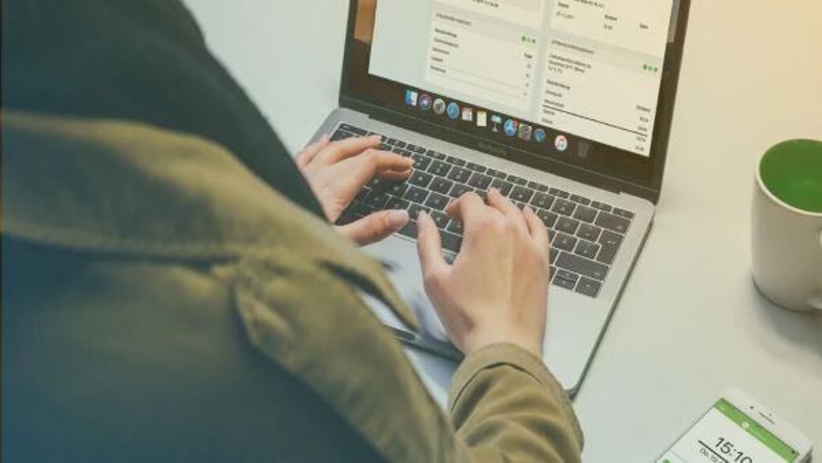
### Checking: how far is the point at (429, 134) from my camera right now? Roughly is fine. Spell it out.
Four feet

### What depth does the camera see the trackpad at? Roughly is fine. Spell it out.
Four feet

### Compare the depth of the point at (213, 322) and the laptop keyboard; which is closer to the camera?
The point at (213, 322)

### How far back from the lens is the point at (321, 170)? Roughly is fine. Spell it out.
Four feet

